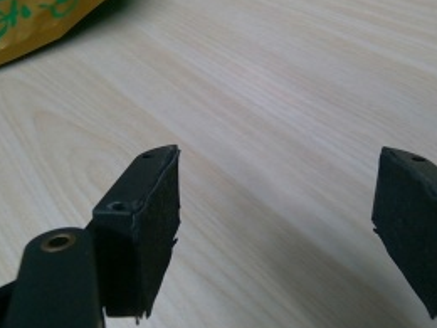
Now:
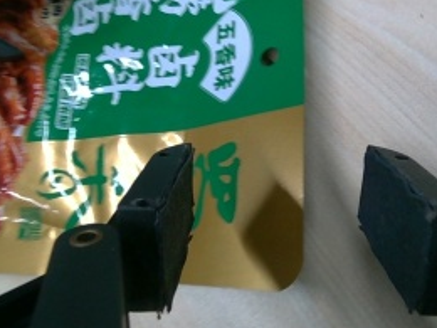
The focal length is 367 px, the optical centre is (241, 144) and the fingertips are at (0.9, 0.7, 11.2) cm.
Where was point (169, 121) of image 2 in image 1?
out of view
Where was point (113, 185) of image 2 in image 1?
[23, 14]
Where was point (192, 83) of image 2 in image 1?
out of view
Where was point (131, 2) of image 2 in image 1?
out of view
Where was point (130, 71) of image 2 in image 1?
out of view
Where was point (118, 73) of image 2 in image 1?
out of view
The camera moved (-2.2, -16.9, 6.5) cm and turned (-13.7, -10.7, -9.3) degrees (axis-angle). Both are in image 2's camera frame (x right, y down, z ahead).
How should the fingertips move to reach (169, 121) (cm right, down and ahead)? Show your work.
Match in image 1: out of view, so can't triangulate
Estimated depth ≈ 15.1 cm
Right of the camera = (x − centre x) × depth / focal length = (169 − 241) × 15.1 / 367 = -3.0 cm
Down from the camera = (y − centre y) × depth / focal length = (121 − 144) × 15.1 / 367 = -0.9 cm
Offset = (right, down, depth) − fingertips = (-3.0, -0.9, 15.1) − (0.9, 0.7, 11.2) = (-3.9, -1.6, 3.9) cm
If I closed now, would that point be between the fingertips? no
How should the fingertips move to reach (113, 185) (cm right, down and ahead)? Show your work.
Match in image 1: (23, 14)
Lens distortion: small
Without the rotation = (23, 14) rotated by (13.7, 10.7, 9.3) degrees = (117, -110)
Disparity in y = -110 − 185 = -295 px
Pixels from centre = -110 − 144 = -254 px
Depth = (focal length × move down − pixels from centre × move ahead) / disparity = (367 × (-16.9) − (-254) × 6.5) / (-295) = (-6202.3 − (-1651)) / (-295) = -4551.3 / (-295) = 15.4 cm
Right of the camera = (x − centre x) × depth / focal length = (113 − 241) × 15.4 / 367 = -5.4 cm
Down from the camera = (y − centre y) × depth / focal length = (185 − 144) × 15.4 / 367 = 1.7 cm
Offset = (right, down, depth) − fingertips = (-5.4, 1.7, 15.4) − (0.9, 0.7, 11.2) = (-6.3, 1.0, 4.2) cm
If I closed now, would that point be between the fingertips? no
